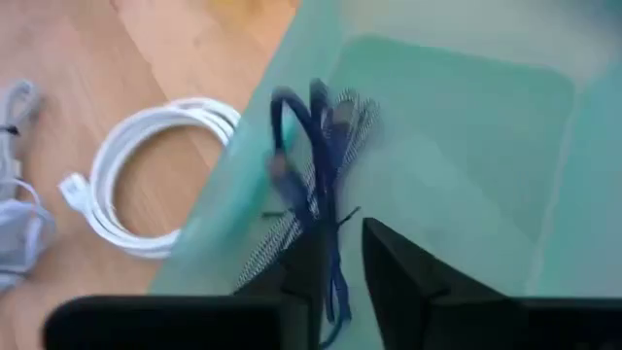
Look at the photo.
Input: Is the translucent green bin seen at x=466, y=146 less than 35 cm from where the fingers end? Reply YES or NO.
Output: YES
